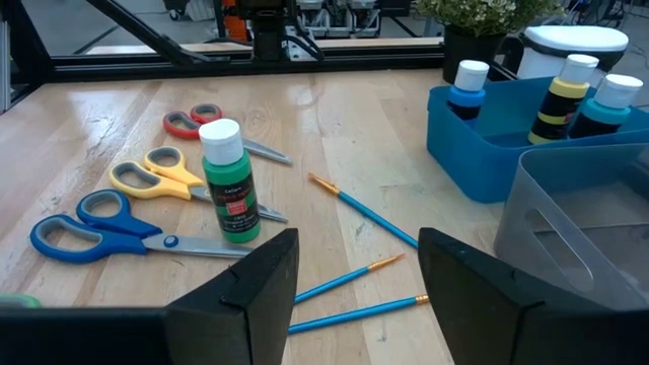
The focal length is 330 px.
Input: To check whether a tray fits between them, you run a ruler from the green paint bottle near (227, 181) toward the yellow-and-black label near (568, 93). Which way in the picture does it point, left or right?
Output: right
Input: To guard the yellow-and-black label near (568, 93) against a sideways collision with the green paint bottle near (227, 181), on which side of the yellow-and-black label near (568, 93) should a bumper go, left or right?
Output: left
